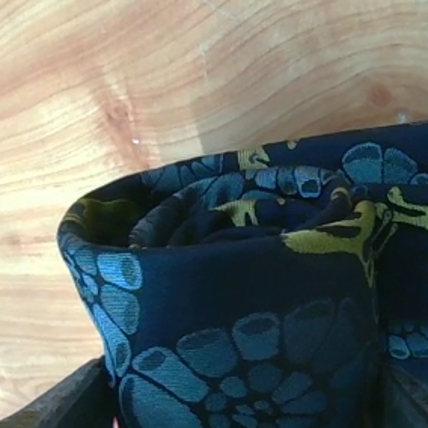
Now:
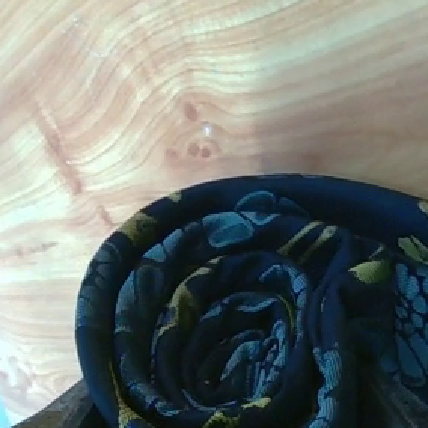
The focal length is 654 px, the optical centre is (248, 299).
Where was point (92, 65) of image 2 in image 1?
[217, 27]
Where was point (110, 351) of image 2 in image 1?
moved
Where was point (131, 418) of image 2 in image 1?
moved
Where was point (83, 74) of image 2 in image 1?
[196, 37]
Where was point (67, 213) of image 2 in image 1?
hidden
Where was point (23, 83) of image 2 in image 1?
[79, 41]
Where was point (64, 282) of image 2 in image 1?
hidden
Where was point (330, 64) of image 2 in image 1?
out of view
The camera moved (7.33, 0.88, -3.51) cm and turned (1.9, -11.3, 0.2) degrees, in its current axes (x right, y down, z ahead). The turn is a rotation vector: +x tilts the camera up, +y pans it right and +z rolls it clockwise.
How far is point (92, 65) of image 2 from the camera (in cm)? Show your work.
In image 1: (217, 27)
Lens distortion: small
Corrected for the turn = (217, 27) rotated by (-1.9, 11.3, -0.2) degrees = (345, 49)
Parallax in x = 345 - 92 = 253 px
Pixels from centre = 345 - 248 = 97 px
Depth = (focal length * move right - pixels from centre * move ahead) / parallax = (654 * 7.33 - 97 * (-3.51)) / 253 = (4793.82 - (-340.47)) / 253 = 5134.29 / 253 = 20.3 cm
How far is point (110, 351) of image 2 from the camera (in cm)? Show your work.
In image 1: it moved, so can't triangulate
Estimated depth: about 12.2 cm
